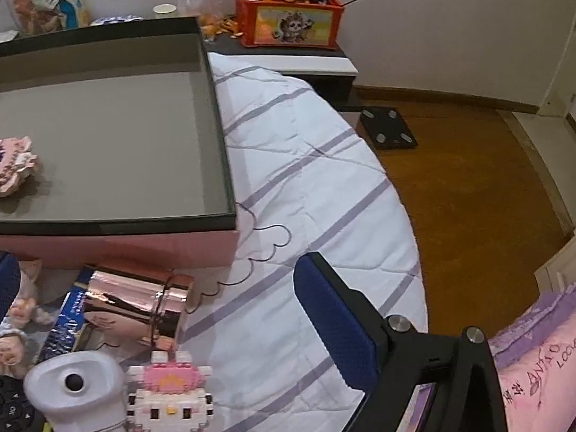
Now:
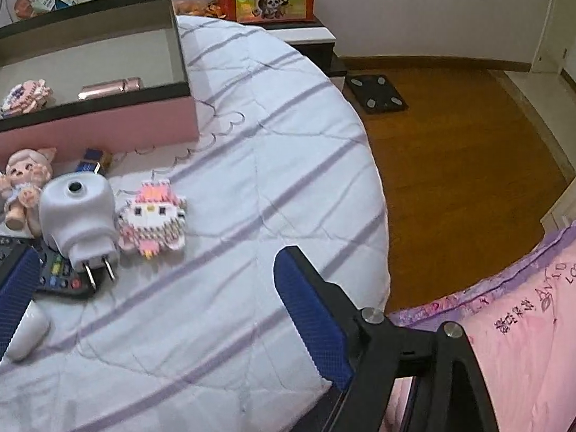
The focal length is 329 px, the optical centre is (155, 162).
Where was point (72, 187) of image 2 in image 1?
[70, 381]
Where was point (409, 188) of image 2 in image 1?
hidden
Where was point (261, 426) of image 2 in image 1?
out of view
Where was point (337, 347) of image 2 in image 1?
on the gripper
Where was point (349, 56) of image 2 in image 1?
[363, 85]
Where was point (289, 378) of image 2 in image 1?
out of view
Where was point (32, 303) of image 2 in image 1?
out of view
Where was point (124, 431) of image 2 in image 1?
out of view
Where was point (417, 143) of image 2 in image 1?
[423, 184]
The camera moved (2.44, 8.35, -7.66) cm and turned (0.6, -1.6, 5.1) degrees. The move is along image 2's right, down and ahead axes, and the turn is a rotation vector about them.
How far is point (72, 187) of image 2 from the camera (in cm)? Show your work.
Match in image 1: (70, 381)
Lens distortion: too large to triangulate
Estimated depth ≈ 19.6 cm
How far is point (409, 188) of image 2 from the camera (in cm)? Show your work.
Match in image 1: hidden, so can't triangulate
Estimated depth ≈ 92.6 cm
